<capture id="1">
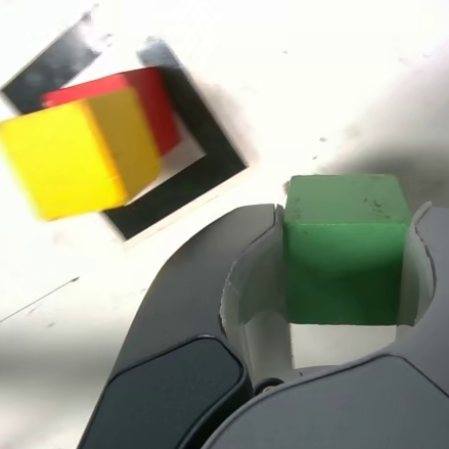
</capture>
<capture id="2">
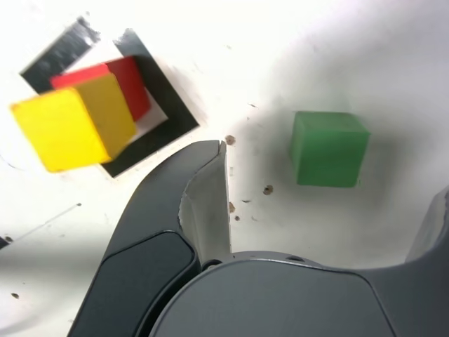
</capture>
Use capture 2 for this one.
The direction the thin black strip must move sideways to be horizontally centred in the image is right.
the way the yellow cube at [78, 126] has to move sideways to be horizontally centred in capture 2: right.
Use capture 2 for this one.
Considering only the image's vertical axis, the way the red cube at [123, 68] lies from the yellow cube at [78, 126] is up.
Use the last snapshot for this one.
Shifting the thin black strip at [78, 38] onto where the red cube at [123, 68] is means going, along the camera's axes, 1.5 inches right, 1.1 inches down and 0.6 inches back.
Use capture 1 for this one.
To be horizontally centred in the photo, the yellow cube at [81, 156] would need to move right.
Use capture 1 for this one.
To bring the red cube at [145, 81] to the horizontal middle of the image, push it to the right.
